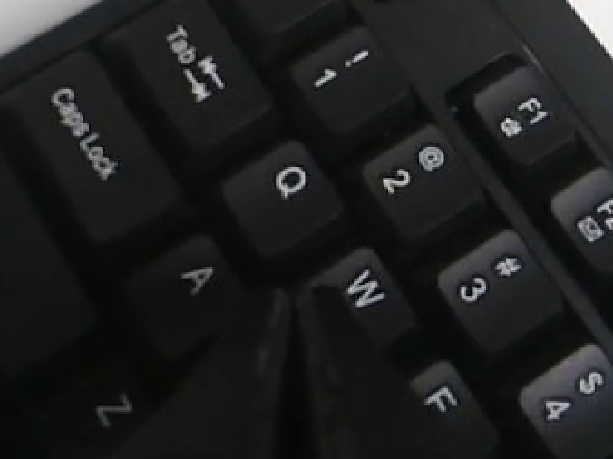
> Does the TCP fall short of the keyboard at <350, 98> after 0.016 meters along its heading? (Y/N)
Y.
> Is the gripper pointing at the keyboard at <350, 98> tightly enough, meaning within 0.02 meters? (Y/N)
N.
